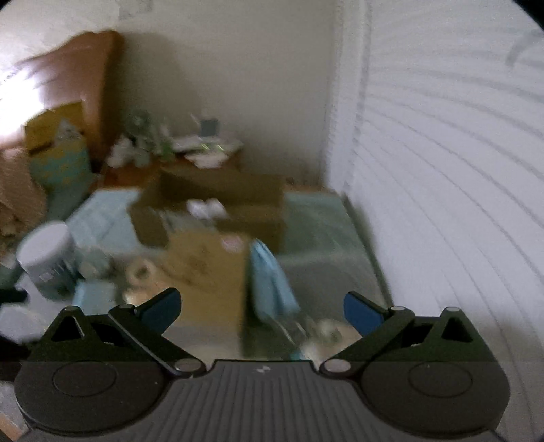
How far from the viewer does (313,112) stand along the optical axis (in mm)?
906

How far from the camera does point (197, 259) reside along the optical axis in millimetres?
256

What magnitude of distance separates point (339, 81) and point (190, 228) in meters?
0.74

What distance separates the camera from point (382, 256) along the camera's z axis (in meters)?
0.35

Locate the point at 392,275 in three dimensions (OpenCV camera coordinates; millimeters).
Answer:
(171, 57, 309)

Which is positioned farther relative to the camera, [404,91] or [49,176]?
[49,176]

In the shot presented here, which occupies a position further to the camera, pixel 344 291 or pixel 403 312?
pixel 344 291

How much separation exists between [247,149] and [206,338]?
918mm

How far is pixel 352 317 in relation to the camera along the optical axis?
117 mm

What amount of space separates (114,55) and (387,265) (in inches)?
44.39

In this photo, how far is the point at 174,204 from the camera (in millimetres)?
445

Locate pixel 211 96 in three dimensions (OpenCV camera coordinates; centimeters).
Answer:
(-21.2, -54.0, 88.8)

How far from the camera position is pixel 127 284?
0.983 feet

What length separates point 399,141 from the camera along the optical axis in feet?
0.97

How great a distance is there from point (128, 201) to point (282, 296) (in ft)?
1.35

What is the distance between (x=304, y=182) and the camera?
3.564 ft

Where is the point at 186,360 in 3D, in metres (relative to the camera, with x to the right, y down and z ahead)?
(-0.020, 0.033, 0.058)

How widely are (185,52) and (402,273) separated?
1030 millimetres

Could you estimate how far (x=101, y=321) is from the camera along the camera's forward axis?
0.07 m

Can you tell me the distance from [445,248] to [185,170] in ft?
1.34

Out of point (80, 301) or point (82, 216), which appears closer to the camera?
point (80, 301)

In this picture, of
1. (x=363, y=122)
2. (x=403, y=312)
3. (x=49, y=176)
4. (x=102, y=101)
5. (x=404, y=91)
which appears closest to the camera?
(x=403, y=312)

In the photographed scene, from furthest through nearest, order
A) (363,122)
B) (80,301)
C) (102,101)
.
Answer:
(102,101) → (363,122) → (80,301)
